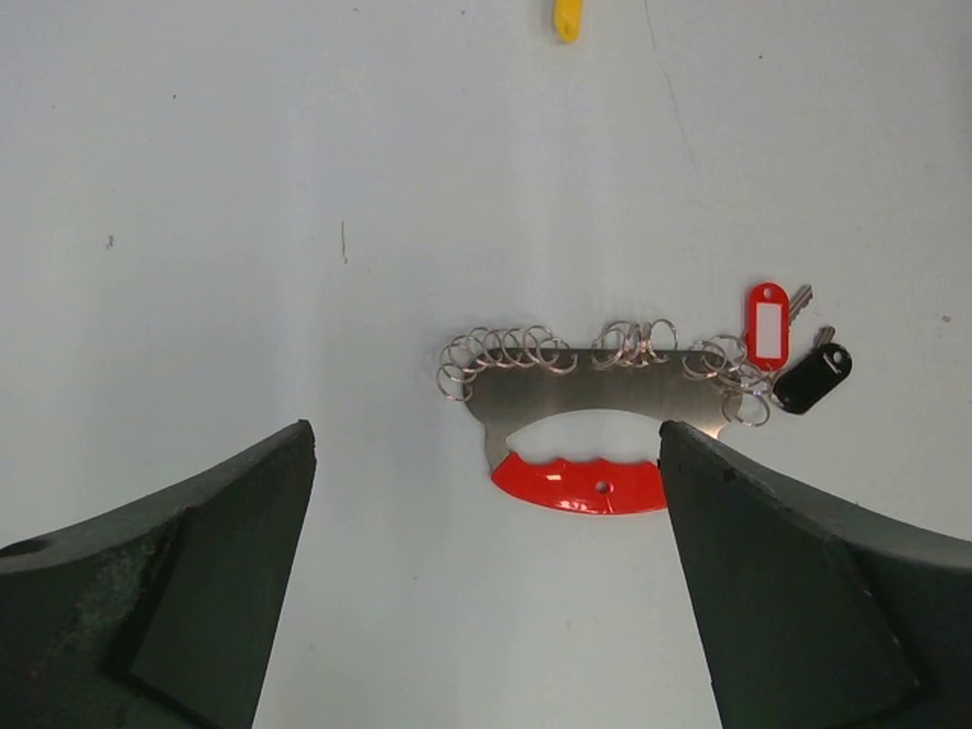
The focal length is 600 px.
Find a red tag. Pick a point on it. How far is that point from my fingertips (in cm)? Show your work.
Where the fingertips would meet: pixel (483, 439), depth ≈ 14.9 cm
Red tag: pixel (767, 304), depth ≈ 32.3 cm
Ahead = object depth − fingertip depth = 32.3 − 14.9 = 17.4 cm
Right of the fingertips ≈ 15.3 cm
Down from the fingertips ≈ -5.3 cm
Straight-line distance = √(ahead² + right² + down²) = √(17.4² + 15.3² + (-5.3)²) = 23.8 cm
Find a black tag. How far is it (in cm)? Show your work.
Location: (822, 371)
Opposite edges: (781, 404), (845, 350)
Apparent size = √((845 − 781)² + (404 − 350)²) = 84 px
Real size ≈ 4.7 cm
Depth = focal length × real size ÷ apparent size = 600 × 4.7 ÷ 84 = 33.6 cm
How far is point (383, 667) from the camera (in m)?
0.312
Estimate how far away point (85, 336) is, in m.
0.335
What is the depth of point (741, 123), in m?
0.338
